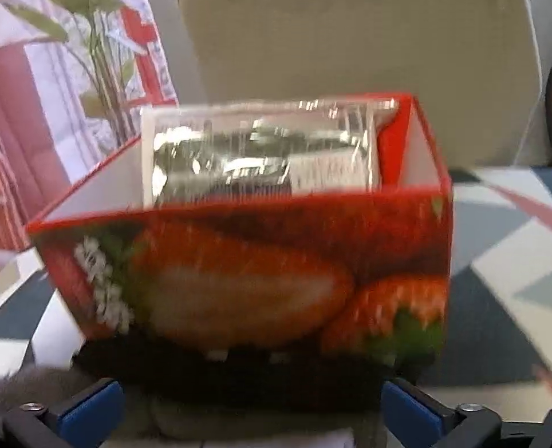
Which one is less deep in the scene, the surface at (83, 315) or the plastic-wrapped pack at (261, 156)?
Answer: The surface at (83, 315) is nearer.
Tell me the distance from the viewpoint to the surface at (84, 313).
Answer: The depth is 33.4 centimeters.
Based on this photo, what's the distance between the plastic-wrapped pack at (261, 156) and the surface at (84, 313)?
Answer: Estimated: 22.2 centimeters.
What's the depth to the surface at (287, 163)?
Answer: I'd estimate 41.3 centimeters.
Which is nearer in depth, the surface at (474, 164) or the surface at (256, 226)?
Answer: Going with the surface at (256, 226).
